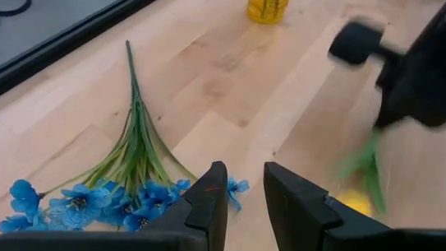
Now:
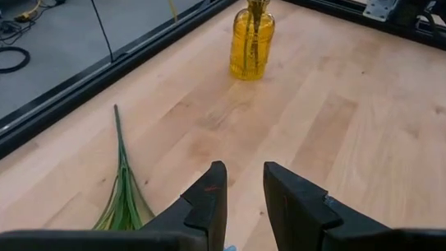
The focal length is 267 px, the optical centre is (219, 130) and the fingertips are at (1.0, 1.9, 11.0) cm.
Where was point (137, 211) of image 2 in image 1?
[151, 143]
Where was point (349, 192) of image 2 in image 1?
[364, 136]
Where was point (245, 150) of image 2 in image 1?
[260, 92]
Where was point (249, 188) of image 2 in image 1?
[262, 129]
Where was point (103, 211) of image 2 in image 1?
[117, 142]
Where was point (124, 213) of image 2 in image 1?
[138, 144]
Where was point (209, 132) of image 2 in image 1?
[224, 73]
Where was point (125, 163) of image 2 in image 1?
[138, 97]
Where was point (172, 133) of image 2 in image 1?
[186, 72]
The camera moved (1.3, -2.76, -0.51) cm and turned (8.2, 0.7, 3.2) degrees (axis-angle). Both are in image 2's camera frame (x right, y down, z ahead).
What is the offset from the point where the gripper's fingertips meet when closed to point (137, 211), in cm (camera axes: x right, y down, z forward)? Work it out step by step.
Same point in image 1: (151, 143)
Lens distortion: small
Corrected for the turn = (151, 143) rotated by (-8.2, -0.7, -3.2) degrees = (148, 186)
Parallax in y = 186 - 211 = -25 px
Pixels from centre = 186 - 130 = 56 px
Depth = (focal length * move down - pixels from centre * move ahead) / parallax = (267 * (-2.76) - 56 * (-0.51)) / (-25) = (-736.92 - (-28.56)) / (-25) = -708.36 / (-25) = 28.3 cm
Right of the camera = (x - centre x) * depth / focal length = (137 - 219) * 28.3 / 267 = -8.7 cm
Down from the camera = (y - centre y) * depth / focal length = (211 - 130) * 28.3 / 267 = 8.6 cm
From the fingertips = (right, down, depth) - fingertips = (-8.7, 8.6, 28.3) - (1.0, 1.9, 11.0) = (-9.7, 6.7, 17.3) cm
Would the fingertips close on that exact spot? no
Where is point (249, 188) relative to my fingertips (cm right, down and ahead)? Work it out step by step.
Same point in image 1: (262, 129)
Lens distortion: small
Corrected for the turn = (262, 129) rotated by (-8.2, -0.7, -3.2) degrees = (260, 165)
Parallax in y = 165 - 188 = -23 px
Pixels from centre = 165 - 130 = 35 px
Depth = (focal length * move down - pixels from centre * move ahead) / parallax = (267 * (-2.76) - 35 * (-0.51)) / (-23) = (-736.92 - (-17.85)) / (-23) = -719.07 / (-23) = 31.3 cm
Right of the camera = (x - centre x) * depth / focal length = (249 - 219) * 31.3 / 267 = 3.5 cm
Down from the camera = (y - centre y) * depth / focal length = (188 - 130) * 31.3 / 267 = 6.8 cm
From the fingertips = (right, down, depth) - fingertips = (3.5, 6.8, 31.3) - (1.0, 1.9, 11.0) = (2.5, 4.9, 20.3) cm
Would the fingertips close on that exact spot? no
